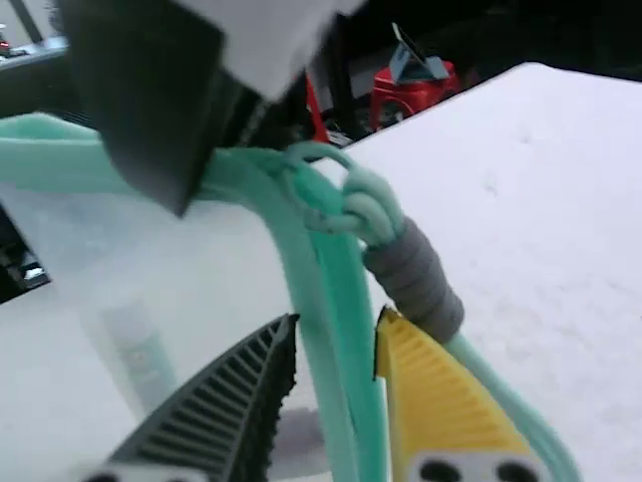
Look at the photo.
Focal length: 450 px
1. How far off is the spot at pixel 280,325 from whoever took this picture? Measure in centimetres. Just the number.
13.0
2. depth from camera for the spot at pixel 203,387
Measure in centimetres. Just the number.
10.1
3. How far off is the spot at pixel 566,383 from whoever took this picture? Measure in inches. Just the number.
10.9
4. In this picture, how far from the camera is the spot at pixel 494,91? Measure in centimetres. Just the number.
65.7
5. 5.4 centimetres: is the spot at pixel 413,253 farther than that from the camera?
yep
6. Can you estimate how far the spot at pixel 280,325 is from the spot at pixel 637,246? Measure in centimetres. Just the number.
34.8
